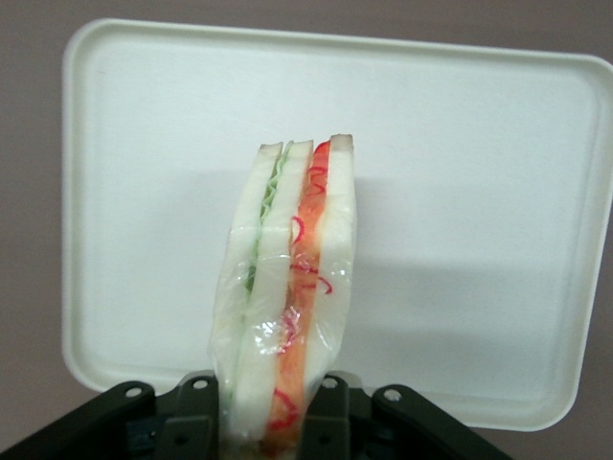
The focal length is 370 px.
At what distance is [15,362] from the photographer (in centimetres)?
28.8

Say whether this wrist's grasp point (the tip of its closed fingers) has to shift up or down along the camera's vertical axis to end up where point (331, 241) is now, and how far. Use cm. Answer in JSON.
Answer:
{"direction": "up", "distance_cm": 5.0}

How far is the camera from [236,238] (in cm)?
13.6

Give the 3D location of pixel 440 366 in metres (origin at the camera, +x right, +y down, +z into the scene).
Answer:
(0.098, 0.098, 0.276)

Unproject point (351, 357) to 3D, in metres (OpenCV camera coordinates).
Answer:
(0.032, 0.092, 0.277)

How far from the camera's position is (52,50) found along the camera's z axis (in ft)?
0.85

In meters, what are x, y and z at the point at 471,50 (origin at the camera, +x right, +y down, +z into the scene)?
(0.108, -0.123, 0.246)

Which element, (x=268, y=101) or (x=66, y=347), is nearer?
(x=268, y=101)

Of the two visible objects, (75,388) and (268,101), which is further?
(75,388)

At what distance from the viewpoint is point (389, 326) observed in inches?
10.76

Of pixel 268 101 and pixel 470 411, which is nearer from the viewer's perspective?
pixel 268 101

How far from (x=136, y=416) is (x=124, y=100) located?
0.755ft

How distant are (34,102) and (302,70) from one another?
193 mm

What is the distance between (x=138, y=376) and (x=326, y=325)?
22.6 centimetres

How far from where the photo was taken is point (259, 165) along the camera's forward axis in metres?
0.17

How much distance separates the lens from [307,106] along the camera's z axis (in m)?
0.26

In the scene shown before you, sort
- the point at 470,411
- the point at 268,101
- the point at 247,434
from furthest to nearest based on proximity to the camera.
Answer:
the point at 470,411 → the point at 268,101 → the point at 247,434

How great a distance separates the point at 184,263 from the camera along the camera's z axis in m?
0.27

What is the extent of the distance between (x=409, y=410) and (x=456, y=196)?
0.630ft

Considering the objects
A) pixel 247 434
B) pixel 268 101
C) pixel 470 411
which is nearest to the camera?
pixel 247 434

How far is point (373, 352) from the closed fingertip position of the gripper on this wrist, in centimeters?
13.2

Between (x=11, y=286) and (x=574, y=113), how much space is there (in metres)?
0.43

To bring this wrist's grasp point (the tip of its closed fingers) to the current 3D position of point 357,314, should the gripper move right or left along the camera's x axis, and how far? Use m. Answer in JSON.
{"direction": "right", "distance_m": 0.048}

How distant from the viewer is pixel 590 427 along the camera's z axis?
0.911ft

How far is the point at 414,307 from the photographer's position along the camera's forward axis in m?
0.27

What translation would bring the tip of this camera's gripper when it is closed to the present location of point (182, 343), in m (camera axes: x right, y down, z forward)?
(-0.084, 0.030, 0.116)

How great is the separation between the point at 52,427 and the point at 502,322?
10.69 inches
